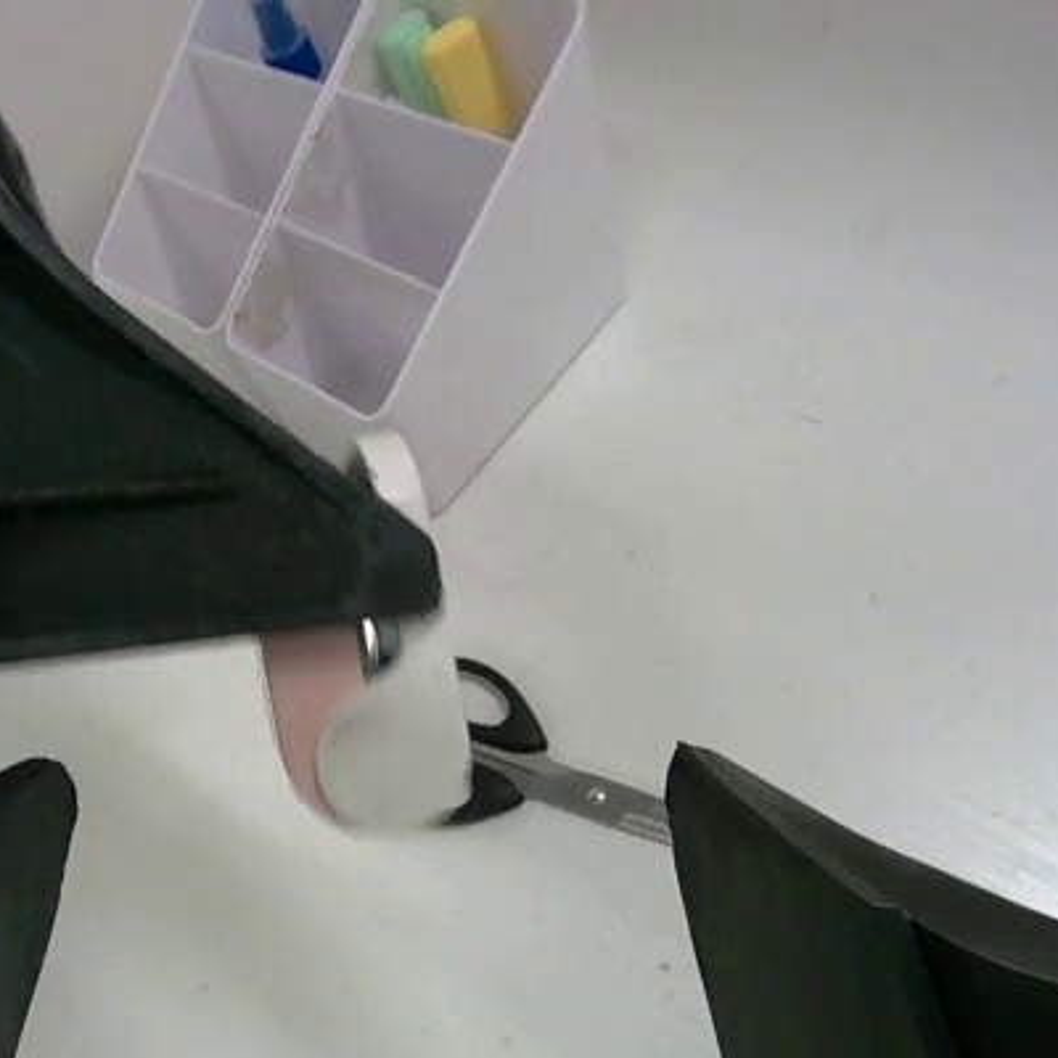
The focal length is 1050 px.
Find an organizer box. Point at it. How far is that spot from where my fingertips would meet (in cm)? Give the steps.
Where the fingertips would meet: at (367, 777), depth ≈ 14.9 cm
Organizer box: at (453, 371), depth ≈ 39.3 cm
Ahead = object depth - fingertip depth = 39.3 - 14.9 = 24.4 cm
Right of the fingertips ≈ 2.4 cm
Down from the fingertips ≈ -12.1 cm
Straight-line distance = sqrt(ahead^2 + right^2 + down^2) = sqrt(24.4^2 + 2.4^2 + (-12.1)^2) = 27.3 cm
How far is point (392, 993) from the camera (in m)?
0.356
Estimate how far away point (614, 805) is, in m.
0.358
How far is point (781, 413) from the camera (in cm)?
40.8
